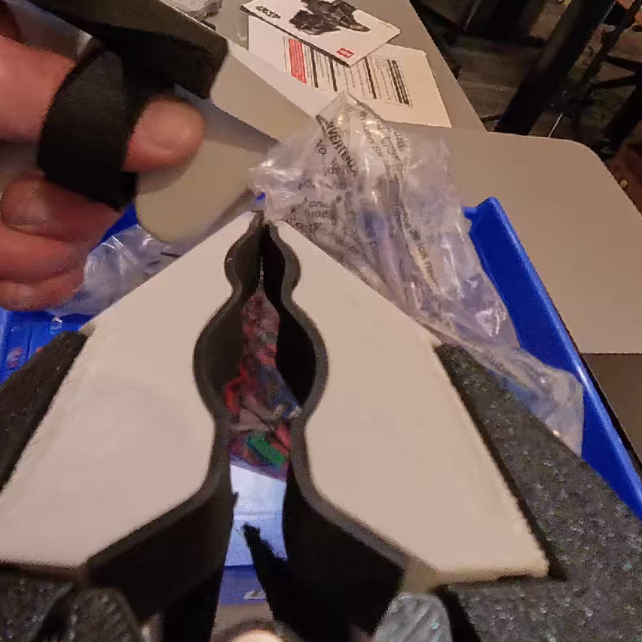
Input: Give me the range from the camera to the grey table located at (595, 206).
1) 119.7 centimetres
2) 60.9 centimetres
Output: 2
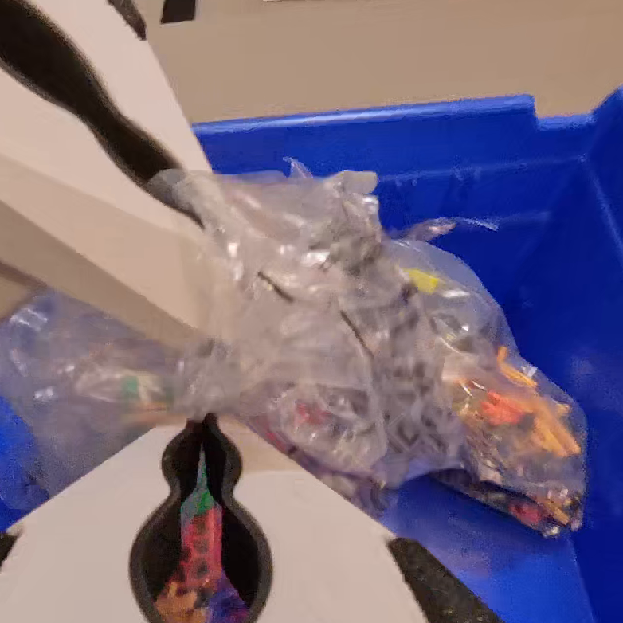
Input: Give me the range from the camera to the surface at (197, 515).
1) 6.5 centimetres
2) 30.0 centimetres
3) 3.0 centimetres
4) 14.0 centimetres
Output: 4
